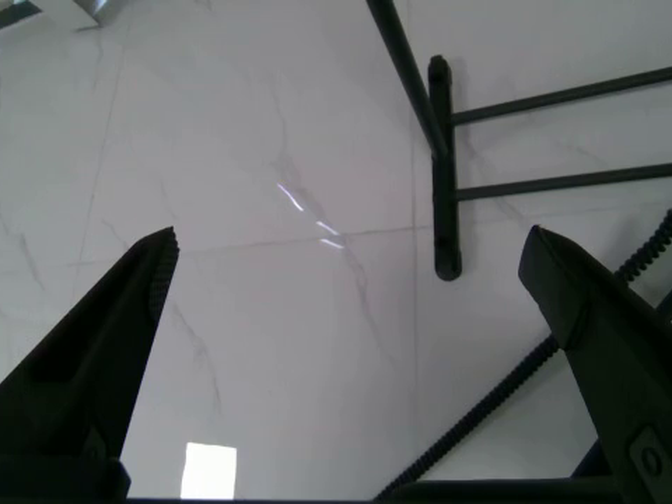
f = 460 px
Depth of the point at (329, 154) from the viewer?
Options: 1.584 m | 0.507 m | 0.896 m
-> 0.896 m
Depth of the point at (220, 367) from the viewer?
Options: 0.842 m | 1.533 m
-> 0.842 m
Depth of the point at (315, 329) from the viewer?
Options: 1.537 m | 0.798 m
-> 0.798 m
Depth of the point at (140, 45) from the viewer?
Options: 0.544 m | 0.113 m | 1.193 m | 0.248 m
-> 1.193 m
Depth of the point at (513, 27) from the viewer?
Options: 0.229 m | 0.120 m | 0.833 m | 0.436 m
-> 0.833 m
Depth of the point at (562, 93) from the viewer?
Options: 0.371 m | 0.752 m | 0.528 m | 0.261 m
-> 0.752 m
